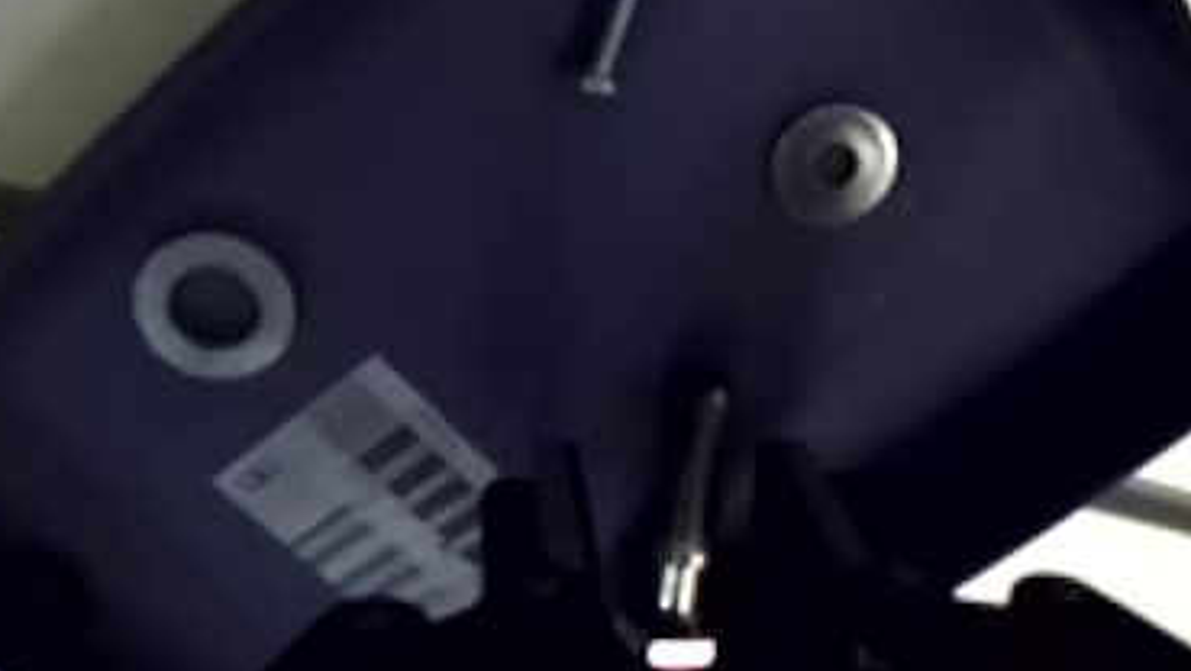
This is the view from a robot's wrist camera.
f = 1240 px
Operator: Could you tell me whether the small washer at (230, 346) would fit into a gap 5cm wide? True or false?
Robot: true
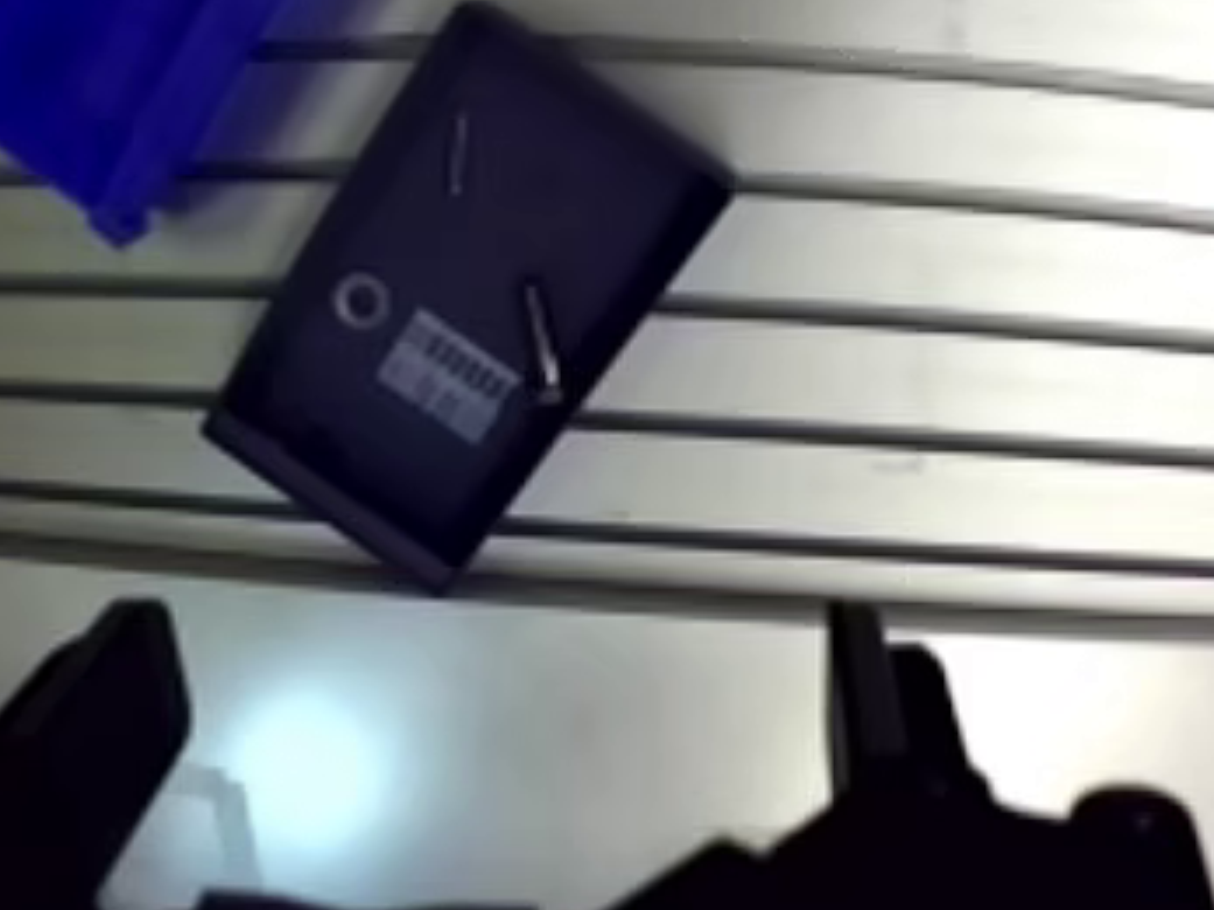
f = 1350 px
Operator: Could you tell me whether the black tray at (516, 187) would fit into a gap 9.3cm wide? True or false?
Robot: false
